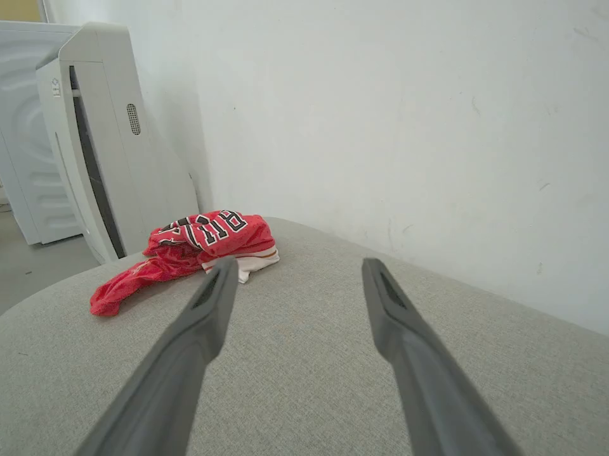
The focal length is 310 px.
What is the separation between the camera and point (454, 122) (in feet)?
1.67

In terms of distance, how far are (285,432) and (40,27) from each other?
1637 mm

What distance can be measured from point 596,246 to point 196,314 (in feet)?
1.82

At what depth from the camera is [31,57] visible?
3.802 feet

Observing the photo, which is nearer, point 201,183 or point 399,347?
point 399,347

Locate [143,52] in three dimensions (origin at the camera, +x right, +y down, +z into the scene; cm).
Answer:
(-64.2, -70.0, 121.6)

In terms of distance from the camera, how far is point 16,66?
113.5 centimetres

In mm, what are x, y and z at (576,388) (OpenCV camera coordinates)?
(234, 138, 260)

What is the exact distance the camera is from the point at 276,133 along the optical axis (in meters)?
0.81

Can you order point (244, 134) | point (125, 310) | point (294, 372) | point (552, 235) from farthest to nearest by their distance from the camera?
point (244, 134)
point (552, 235)
point (125, 310)
point (294, 372)

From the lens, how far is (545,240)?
1.539 ft

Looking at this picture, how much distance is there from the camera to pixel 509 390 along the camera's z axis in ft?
0.84

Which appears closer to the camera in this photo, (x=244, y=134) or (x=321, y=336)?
(x=321, y=336)

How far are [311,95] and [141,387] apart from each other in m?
0.72

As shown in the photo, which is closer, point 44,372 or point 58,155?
point 44,372

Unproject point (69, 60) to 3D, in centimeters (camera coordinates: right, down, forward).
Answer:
(-57.9, -41.4, 74.2)

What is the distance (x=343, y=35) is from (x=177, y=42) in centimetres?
69.1

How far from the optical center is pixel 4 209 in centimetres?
198.3

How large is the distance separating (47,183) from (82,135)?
28.28 inches

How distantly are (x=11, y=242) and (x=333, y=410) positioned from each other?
195.4 centimetres

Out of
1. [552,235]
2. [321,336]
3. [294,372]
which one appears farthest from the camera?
[552,235]

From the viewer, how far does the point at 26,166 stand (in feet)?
4.15

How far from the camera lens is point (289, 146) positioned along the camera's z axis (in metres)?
0.80
